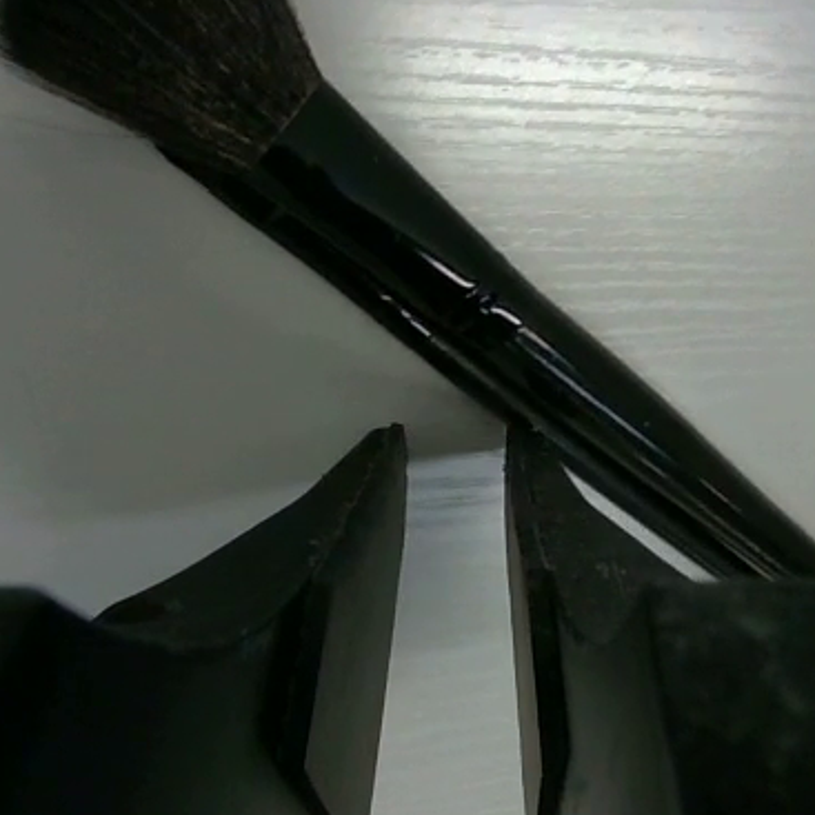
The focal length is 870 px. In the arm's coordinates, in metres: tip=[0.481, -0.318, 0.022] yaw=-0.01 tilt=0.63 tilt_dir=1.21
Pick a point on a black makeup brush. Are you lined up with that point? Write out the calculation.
Black makeup brush: pixel (420, 256)
Where the gripper would land if it went straight down: (448, 434)
Offset right in the picture: about -0.005 m
Offset up in the picture: about 0.033 m
Picture right, in the arm's axes = (cos(yaw), sin(yaw)) = (cos(-0.01), sin(-0.01)) = (1.000, -0.010)
Picture up, in the arm's axes = (-sin(yaw), cos(yaw)) = (0.010, 1.000)
Move = offset right * picture right + offset up * picture up = -0.005 * (1.000, -0.010) + 0.033 * (0.010, 1.000) = (-0.005, 0.033) m
Target = tip + move = (0.481, -0.318) + (-0.005, 0.033) = (0.476, -0.285) m
Length of the move = sqrt((-0.005)^2 + 0.033^2) = 0.033 m
Lined up (within 0.02 m)? 0.033 >= 0.02, so no
